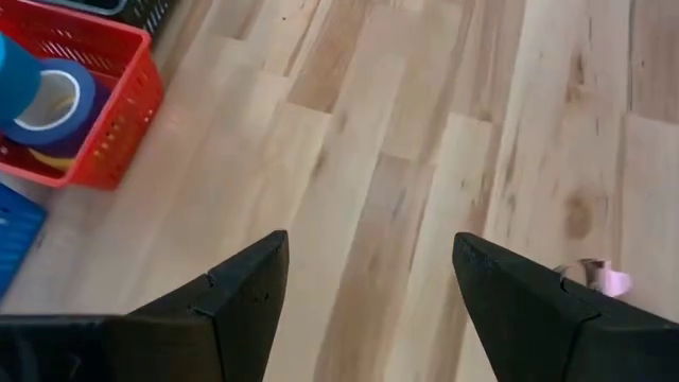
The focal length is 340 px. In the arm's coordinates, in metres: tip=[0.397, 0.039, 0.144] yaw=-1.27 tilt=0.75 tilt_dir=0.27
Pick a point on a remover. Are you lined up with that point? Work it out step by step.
Remover: pixel (612, 280)
Spot straight below the gripper: (352, 299)
Error right in the picture ≈ 0.163 m
Error up in the picture ≈ 0.009 m
Picture right, in the arm's axes = (cos(yaw), sin(yaw)) = (cos(-1.27), sin(-1.27)) = (0.296, -0.955)
Picture up, in the arm's axes = (-sin(yaw), cos(yaw)) = (0.955, 0.296)
Move = error right × picture right + error up × picture up = 0.163 × (0.296, -0.955) + 0.009 × (0.955, 0.296) = (0.057, -0.153) m
Target = tip + move = (0.397, 0.039) + (0.057, -0.153) = (0.454, -0.114) m
Length of the move = √(0.057² + (-0.153)²) = 0.163 m
Lined up (within 0.02 m)? 0.163 ≥ 0.02, so no
